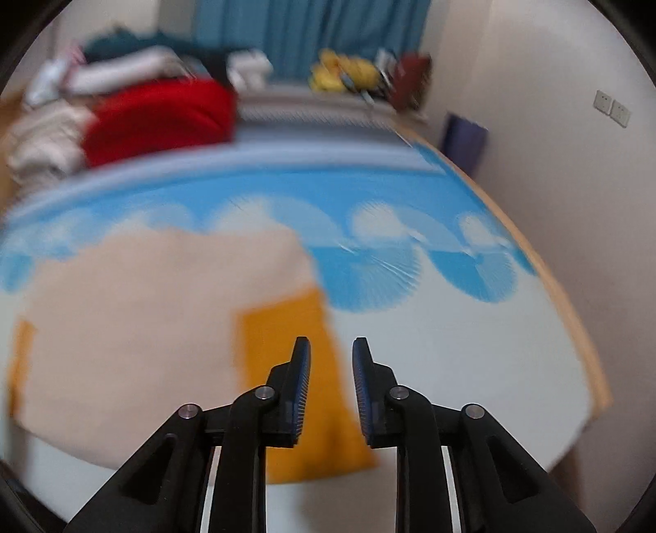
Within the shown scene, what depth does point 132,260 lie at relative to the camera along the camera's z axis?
34.7 centimetres

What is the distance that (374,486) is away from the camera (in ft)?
0.714

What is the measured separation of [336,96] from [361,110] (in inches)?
6.03

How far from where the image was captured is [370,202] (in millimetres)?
610

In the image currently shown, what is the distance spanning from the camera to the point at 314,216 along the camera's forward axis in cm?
53.6

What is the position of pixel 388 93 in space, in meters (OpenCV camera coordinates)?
(0.334, -1.024, 1.106)

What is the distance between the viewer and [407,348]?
35.4 centimetres

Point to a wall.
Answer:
(553, 164)

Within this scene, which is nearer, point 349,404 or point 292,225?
point 349,404

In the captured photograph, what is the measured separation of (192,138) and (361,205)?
570 mm

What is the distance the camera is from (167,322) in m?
0.302

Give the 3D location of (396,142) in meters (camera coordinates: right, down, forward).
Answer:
(0.313, -0.629, 1.026)

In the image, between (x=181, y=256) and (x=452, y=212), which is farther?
(x=452, y=212)

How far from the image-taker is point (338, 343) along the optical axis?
344mm

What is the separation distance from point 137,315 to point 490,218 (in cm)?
88.8

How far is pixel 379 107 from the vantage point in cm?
107.8

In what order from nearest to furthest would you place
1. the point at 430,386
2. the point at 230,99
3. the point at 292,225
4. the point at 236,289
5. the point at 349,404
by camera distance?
the point at 349,404, the point at 430,386, the point at 236,289, the point at 292,225, the point at 230,99

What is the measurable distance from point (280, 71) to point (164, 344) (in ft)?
6.074
